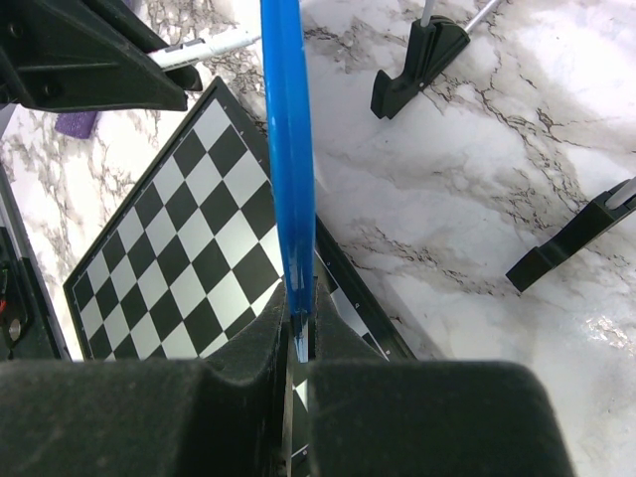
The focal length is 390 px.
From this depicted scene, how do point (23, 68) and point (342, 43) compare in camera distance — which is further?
point (342, 43)

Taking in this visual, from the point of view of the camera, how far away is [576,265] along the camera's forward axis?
0.21m

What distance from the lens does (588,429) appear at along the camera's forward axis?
202 millimetres

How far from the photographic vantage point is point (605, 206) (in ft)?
0.57

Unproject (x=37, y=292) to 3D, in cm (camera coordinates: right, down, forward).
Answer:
(-39.2, 7.2, 53.3)

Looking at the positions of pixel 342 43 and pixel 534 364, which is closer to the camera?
pixel 534 364

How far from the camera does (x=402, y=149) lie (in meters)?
0.27

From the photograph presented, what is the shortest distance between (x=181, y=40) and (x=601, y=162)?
1.362 ft

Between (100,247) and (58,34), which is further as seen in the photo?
(100,247)

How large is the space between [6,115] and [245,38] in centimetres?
72.5

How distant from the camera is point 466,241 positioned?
245 millimetres

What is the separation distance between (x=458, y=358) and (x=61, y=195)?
0.55m

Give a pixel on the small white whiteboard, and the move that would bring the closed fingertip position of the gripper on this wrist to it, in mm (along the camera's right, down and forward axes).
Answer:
(219, 43), offset (-42, -113, 34)

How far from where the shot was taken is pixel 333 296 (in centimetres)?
26.7

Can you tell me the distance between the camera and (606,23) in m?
0.22

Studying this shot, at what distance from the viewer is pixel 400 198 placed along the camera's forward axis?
10.67 inches

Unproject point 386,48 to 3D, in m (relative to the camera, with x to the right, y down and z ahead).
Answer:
(0.049, -0.144, 0.290)

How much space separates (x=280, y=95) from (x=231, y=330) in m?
0.27
